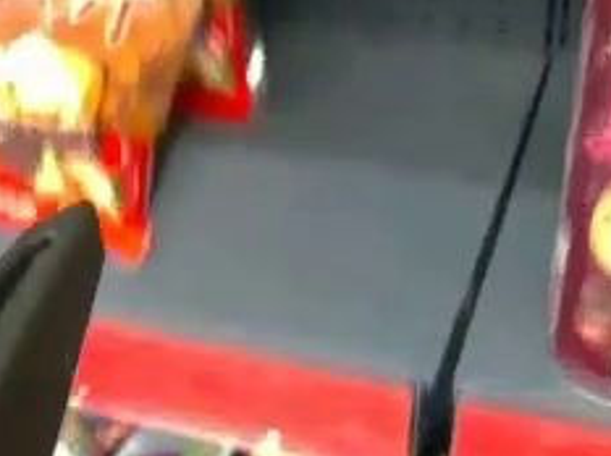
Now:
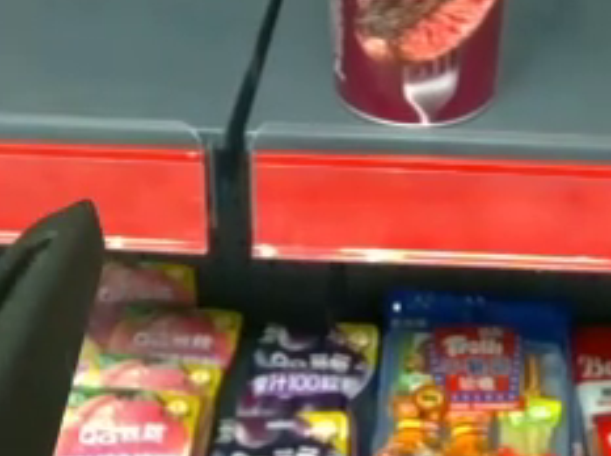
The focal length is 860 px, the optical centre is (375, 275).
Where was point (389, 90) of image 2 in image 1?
[599, 371]
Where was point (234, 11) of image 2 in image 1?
[455, 231]
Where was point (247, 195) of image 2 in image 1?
[448, 441]
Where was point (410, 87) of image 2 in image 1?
out of view
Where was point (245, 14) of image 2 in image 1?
[465, 236]
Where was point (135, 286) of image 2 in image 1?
hidden
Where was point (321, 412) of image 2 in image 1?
out of view
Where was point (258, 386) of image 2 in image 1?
out of view
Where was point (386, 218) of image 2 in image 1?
out of view
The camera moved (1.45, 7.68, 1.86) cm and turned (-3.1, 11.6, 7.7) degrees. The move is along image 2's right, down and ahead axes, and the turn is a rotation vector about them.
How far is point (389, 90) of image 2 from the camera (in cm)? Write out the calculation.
In image 1: (599, 371)
Lens distortion: small
With the camera's turn undone = (599, 371) rotated by (3.1, -11.6, -7.7) degrees = (427, 304)
Parallax in y = 304 - 90 = 214 px
Pixels from centre = 304 - 275 = 29 px
Depth = (focal length * move down - pixels from centre * move ahead) / parallax = (860 * 7.68 - 29 * 1.86) / 214 = (6604.8 - 53.94) / 214 = 6550.86 / 214 = 30.6 cm
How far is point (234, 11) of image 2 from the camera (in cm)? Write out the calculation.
In image 1: (455, 231)
Lens distortion: small
With the camera's turn undone = (455, 231) rotated by (3.1, -11.6, -7.7) degrees = (271, 185)
Parallax in y = 185 - 11 = 174 px
Pixels from centre = 185 - 275 = -90 px
Depth = (focal length * move down - pixels from centre * move ahead) / parallax = (860 * 7.68 - (-90) * 1.86) / 174 = (6604.8 - (-167.4)) / 174 = 6772.2 / 174 = 38.9 cm
